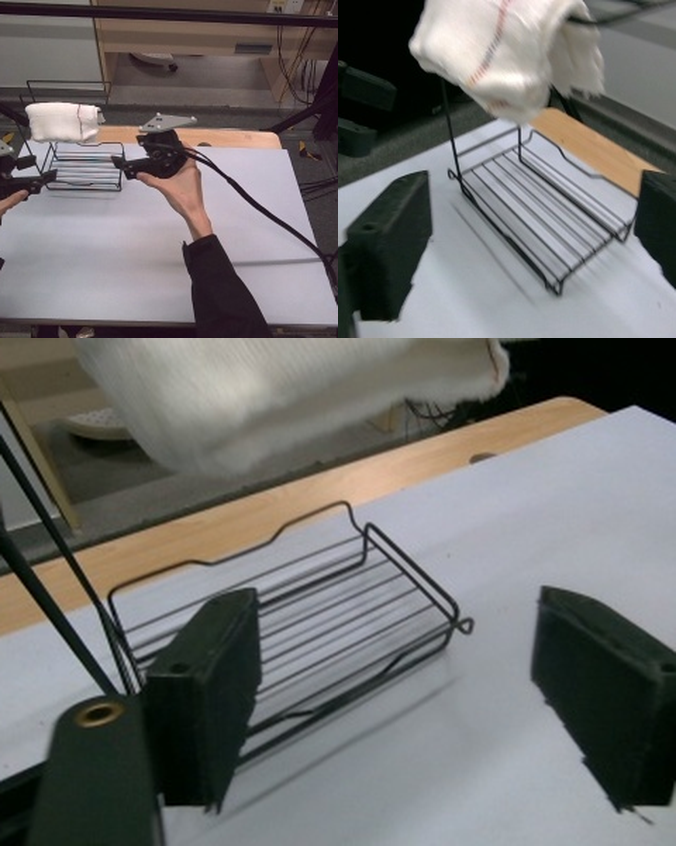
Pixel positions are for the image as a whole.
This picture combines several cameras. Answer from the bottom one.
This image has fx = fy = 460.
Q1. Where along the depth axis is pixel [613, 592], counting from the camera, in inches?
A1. 14.7 inches.

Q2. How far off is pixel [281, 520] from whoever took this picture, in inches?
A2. 18.4 inches.

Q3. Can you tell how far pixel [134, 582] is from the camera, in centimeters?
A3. 40.5 centimeters.

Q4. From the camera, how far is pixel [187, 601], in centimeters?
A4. 36.7 centimeters.

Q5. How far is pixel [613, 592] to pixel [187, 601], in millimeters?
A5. 349 millimeters.

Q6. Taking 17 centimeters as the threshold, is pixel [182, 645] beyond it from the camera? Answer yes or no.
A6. No.

